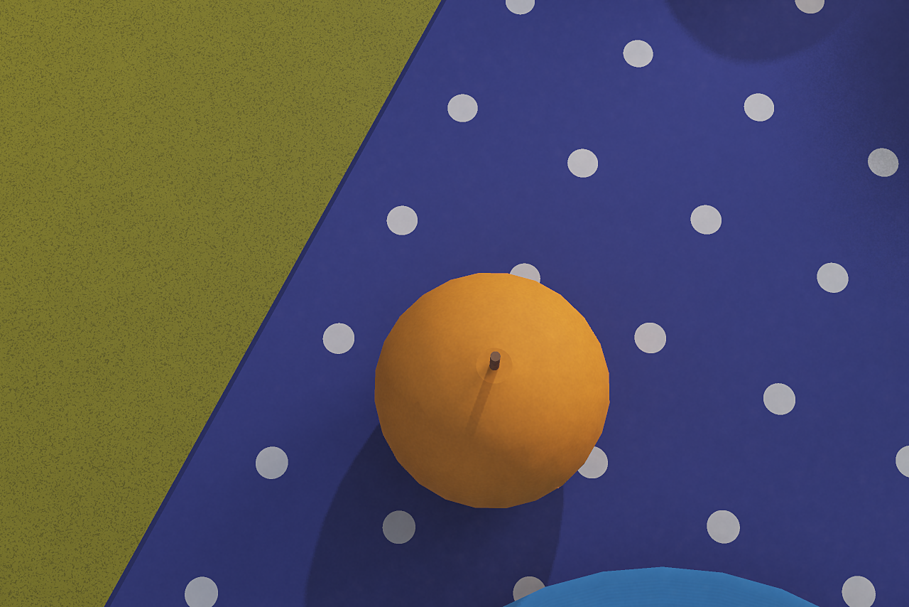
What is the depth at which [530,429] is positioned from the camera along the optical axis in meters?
0.326

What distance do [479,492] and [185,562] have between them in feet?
0.308

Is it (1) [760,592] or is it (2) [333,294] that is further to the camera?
(2) [333,294]

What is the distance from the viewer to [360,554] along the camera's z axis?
37.1cm

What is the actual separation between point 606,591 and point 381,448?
0.253ft

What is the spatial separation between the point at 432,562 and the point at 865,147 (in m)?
0.185

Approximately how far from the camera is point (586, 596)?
1.154ft

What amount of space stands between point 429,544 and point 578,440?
0.210 feet

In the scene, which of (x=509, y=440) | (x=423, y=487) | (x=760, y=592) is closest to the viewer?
(x=509, y=440)

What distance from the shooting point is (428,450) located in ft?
1.086

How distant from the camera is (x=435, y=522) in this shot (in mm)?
374

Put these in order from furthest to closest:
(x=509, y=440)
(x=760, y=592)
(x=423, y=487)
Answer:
(x=423, y=487)
(x=760, y=592)
(x=509, y=440)

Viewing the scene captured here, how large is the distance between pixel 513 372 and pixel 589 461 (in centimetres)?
6.5

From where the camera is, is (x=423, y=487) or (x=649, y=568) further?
(x=423, y=487)

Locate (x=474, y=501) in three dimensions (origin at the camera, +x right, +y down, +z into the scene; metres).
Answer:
(0.005, 0.052, 0.340)

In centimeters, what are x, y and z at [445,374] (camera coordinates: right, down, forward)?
(-0.2, 1.8, 32.7)

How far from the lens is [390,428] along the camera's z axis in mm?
339

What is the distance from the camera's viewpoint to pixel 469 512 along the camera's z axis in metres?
0.374

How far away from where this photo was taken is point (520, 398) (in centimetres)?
32.5

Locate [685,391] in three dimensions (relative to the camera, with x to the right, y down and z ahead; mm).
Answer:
(68, 26, 384)

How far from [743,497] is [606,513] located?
0.132 ft

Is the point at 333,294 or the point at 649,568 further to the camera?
the point at 333,294

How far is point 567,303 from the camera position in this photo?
34.6cm
